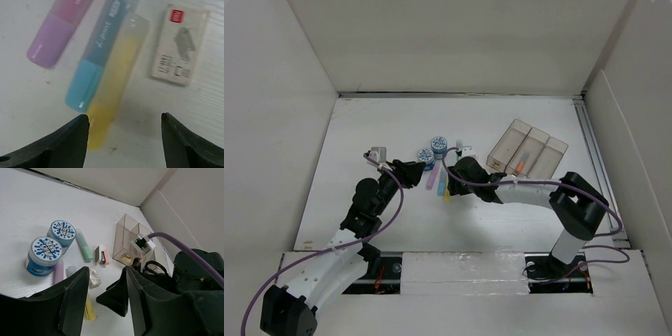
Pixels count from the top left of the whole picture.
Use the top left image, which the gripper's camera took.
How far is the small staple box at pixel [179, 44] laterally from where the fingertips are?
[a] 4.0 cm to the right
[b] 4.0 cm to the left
[a]
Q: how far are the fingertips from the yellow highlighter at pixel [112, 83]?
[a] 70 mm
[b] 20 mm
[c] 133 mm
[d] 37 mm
[d]
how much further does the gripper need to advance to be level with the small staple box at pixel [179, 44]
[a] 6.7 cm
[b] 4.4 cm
[b]
